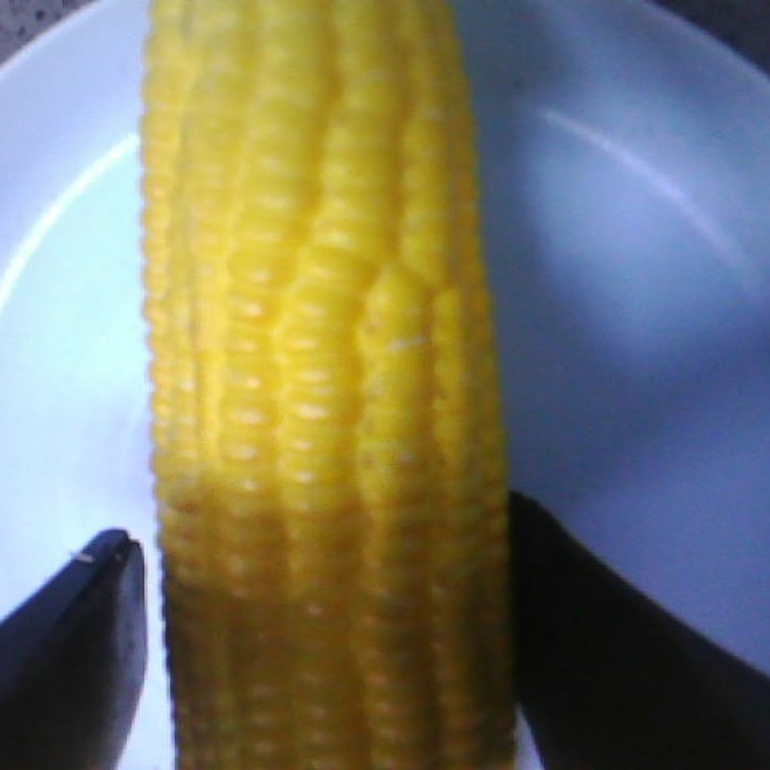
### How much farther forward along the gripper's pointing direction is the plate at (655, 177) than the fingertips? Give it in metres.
0.022 metres

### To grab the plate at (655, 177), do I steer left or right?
Right

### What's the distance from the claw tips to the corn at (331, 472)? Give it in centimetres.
3.5 centimetres

